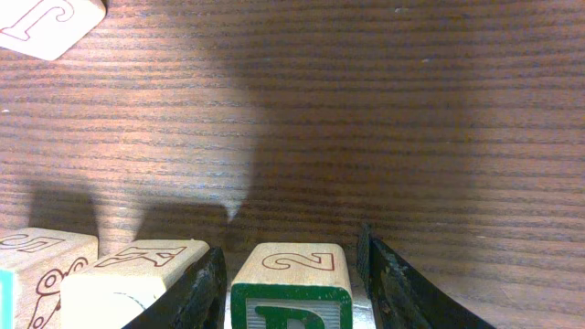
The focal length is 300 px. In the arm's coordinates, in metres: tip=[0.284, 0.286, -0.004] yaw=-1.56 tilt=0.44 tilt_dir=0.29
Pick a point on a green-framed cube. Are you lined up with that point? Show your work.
Green-framed cube: at (291, 263)
Going straight down, the gripper lands at: (289, 272)
Offset right in the picture ≈ 0.003 m
Offset up in the picture ≈ 0.008 m
Picture right, in the arm's axes = (cos(yaw), sin(yaw)) = (cos(-1.56), sin(-1.56)) = (0.011, -1.000)
Picture up, in the arm's axes = (-sin(yaw), cos(yaw)) = (1.000, 0.011)
Move = offset right × picture right + offset up × picture up = 0.003 × (0.011, -1.000) + 0.008 × (1.000, 0.011) = (0.008, -0.003) m
New position = tip + move = (0.284, 0.286) + (0.008, -0.003) = (0.292, 0.283) m
Length of the move = √(0.008² + (-0.003)²) = 0.009 m
Lined up (within 0.02 m)? 0.009 < 0.02, so yes
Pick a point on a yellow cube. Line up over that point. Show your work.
Yellow cube: at (129, 269)
Going straight down, the gripper lands at: (289, 272)
Offset right in the picture ≈ -0.041 m
Offset up in the picture ≈ 0.005 m
Picture right, in the arm's axes = (cos(yaw), sin(yaw)) = (cos(-1.56), sin(-1.56)) = (0.011, -1.000)
Picture up, in the arm's axes = (-sin(yaw), cos(yaw)) = (1.000, 0.011)
Move = offset right × picture right + offset up × picture up = -0.041 × (0.011, -1.000) + 0.005 × (1.000, 0.011) = (0.005, 0.041) m
New position = tip + move = (0.284, 0.286) + (0.005, 0.041) = (0.289, 0.327) m
Length of the move = √(0.005² + 0.041²) = 0.041 m
Lined up already (within 0.02 m)? 0.041 ≥ 0.02, so no
